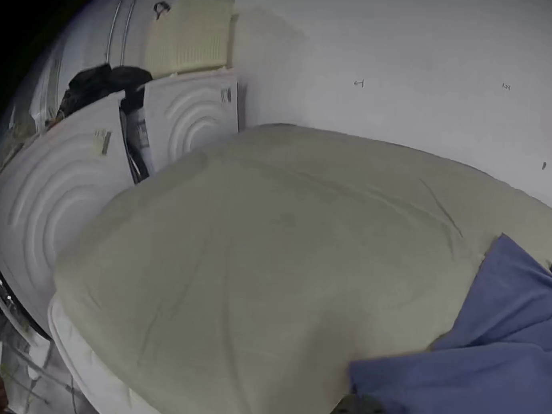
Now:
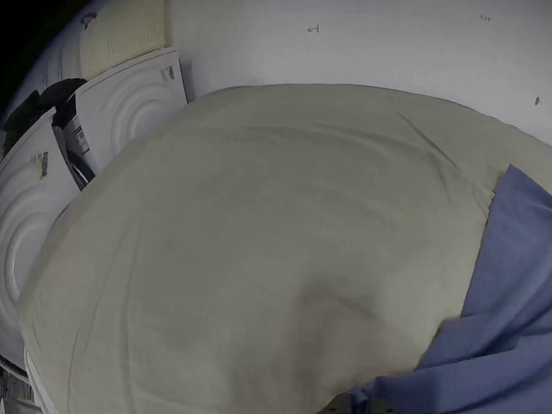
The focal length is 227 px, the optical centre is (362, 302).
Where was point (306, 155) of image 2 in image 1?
[359, 214]
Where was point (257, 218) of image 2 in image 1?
[331, 255]
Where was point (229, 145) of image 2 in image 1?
[297, 189]
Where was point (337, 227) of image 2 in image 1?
[383, 270]
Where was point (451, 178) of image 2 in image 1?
[456, 244]
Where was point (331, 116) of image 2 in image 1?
[373, 179]
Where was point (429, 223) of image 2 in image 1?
[438, 275]
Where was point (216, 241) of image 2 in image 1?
[303, 263]
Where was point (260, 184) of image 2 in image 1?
[329, 230]
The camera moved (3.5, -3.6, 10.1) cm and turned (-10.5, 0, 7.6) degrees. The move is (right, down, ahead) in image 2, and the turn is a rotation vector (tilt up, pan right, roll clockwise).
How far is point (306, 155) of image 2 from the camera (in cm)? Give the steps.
Same point in image 1: (359, 214)
Lens distortion: too large to triangulate
Estimated depth ~ 21.6 cm
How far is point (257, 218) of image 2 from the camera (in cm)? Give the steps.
Same point in image 1: (331, 255)
Lens distortion: too large to triangulate
Estimated depth ~ 16.3 cm
